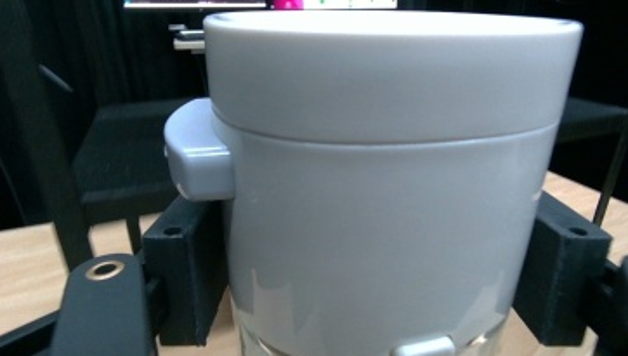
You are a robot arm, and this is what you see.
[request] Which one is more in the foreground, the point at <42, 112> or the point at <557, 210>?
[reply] The point at <557, 210>.
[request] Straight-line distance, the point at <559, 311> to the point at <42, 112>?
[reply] ~21.4cm.
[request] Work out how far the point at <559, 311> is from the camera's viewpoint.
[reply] ~7.5cm.
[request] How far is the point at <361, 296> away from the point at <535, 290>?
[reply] ~4.2cm.
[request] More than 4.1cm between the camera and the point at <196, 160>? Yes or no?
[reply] Yes.
